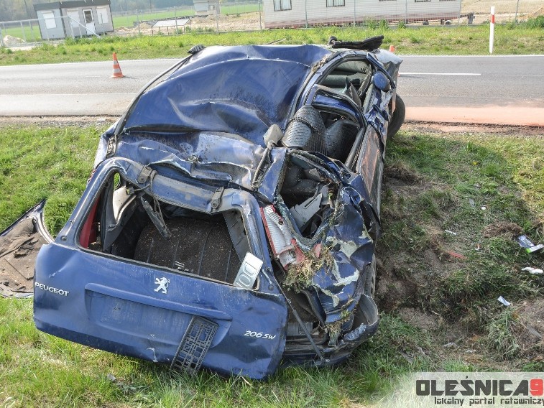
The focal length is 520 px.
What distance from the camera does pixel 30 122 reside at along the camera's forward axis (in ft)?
32.6

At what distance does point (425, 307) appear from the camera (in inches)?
185

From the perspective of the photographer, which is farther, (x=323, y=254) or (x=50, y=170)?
(x=50, y=170)

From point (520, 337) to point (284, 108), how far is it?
2875 millimetres

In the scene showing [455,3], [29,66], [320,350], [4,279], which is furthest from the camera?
[455,3]

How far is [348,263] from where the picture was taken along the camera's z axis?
12.5ft

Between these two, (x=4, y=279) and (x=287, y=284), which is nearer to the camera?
(x=287, y=284)

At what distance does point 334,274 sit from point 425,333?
47.3 inches

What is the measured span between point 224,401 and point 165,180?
1.67 metres

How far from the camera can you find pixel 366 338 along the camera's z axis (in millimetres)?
3703

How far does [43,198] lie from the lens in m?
6.77

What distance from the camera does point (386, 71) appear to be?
670cm

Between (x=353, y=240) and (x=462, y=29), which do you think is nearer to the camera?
(x=353, y=240)

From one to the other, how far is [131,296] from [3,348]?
136 cm

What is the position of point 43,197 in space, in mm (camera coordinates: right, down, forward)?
(-2975, -80, 6794)

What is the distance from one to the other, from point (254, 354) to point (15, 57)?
20.7 metres

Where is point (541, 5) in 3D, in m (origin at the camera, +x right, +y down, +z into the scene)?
(15.62, -11.52, 30.40)

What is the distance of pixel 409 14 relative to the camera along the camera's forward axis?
1028 inches

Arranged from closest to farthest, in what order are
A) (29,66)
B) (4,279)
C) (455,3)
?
(4,279), (29,66), (455,3)

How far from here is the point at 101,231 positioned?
428 cm

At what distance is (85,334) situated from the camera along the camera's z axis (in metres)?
3.63

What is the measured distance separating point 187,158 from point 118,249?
1054 millimetres

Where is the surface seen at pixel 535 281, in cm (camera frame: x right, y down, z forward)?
(244, 72, 486)
